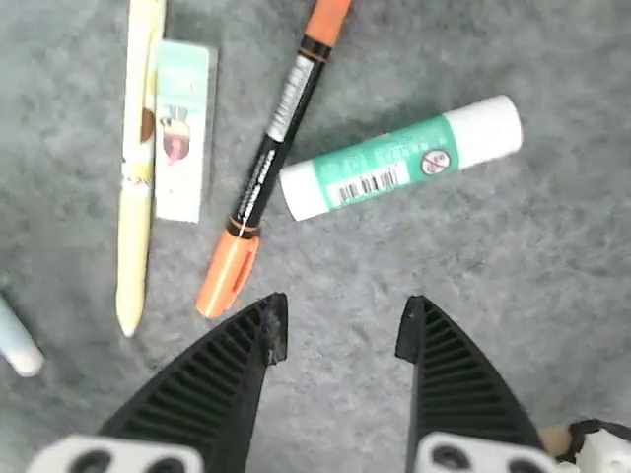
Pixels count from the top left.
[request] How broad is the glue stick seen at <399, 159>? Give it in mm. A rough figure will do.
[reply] 18
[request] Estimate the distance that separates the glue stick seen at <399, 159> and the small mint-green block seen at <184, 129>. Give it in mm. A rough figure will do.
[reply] 72
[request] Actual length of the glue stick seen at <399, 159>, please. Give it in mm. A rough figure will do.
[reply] 81
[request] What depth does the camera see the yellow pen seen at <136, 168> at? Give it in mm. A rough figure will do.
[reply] 159
